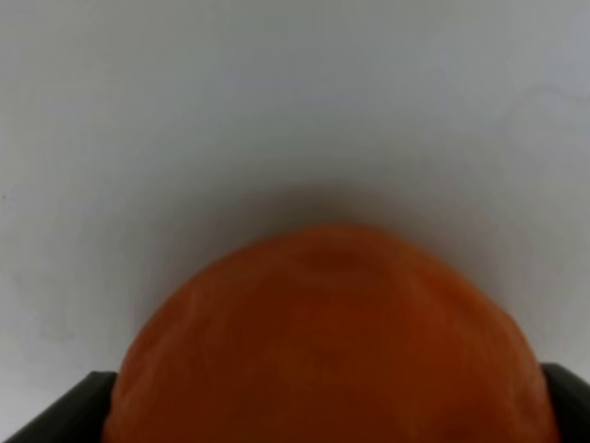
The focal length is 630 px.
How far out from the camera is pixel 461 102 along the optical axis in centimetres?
12.7

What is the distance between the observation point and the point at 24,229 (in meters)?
0.133

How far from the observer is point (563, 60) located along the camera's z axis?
12.5 centimetres

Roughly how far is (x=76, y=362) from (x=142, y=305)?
0.81 inches

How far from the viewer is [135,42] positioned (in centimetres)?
12.5

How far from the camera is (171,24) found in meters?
0.124

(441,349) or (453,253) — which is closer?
(441,349)

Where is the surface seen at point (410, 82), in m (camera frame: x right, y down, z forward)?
(0.023, -0.028, 0.127)

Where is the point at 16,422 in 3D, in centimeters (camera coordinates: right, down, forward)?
(-6.4, 4.6, 14.8)

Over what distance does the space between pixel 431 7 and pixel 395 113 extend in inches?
0.81

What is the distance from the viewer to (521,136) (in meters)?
0.126

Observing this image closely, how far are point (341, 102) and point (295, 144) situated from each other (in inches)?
0.50

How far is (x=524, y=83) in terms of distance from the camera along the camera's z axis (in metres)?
0.126

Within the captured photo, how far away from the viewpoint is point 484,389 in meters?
0.089

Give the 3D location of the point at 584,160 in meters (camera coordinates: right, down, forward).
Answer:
(0.057, -0.012, 0.126)

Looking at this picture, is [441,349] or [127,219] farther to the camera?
[127,219]

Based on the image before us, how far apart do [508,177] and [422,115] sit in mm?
21

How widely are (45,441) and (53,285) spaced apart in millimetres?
55

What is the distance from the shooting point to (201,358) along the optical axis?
9.1 cm

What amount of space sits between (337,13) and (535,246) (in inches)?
2.45

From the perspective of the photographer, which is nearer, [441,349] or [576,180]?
[441,349]
